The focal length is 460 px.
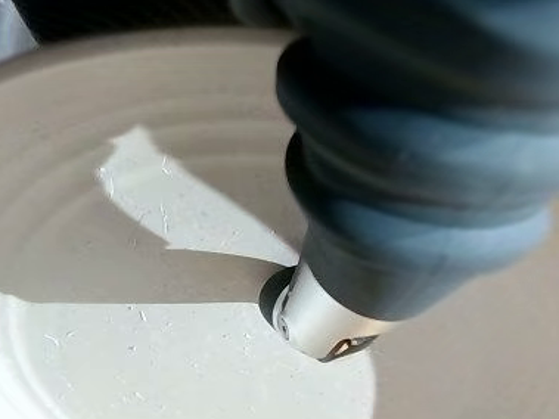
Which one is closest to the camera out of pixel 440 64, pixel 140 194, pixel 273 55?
pixel 440 64

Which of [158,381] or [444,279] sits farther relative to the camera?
[158,381]

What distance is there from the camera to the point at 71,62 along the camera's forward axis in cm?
7.8

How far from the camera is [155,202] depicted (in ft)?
0.365

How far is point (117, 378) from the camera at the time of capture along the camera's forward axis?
0.146 meters

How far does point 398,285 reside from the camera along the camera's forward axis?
0.250ft

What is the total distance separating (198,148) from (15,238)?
6.0 cm

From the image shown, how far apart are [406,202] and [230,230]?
0.058 metres

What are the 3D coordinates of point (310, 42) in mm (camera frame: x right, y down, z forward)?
(4, -21, 65)

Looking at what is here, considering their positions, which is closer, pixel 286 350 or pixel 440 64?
pixel 440 64

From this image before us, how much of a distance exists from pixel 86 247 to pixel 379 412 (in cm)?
10.4

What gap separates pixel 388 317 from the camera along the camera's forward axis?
0.288ft

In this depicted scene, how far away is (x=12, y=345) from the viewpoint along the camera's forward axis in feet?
0.456

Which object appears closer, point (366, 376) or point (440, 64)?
point (440, 64)

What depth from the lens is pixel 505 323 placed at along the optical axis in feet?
0.403

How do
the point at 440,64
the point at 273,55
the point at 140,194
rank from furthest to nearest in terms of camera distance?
the point at 140,194 → the point at 273,55 → the point at 440,64

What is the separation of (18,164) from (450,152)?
8.8 cm

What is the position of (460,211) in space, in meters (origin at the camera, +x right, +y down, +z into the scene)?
(0.024, 0.001, 0.064)

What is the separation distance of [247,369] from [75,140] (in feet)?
0.273

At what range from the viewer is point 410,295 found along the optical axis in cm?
7.8

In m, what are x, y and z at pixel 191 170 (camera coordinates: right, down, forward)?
(-0.020, -0.008, 0.105)

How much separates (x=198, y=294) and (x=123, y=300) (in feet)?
0.078

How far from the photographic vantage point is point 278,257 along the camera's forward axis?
118mm
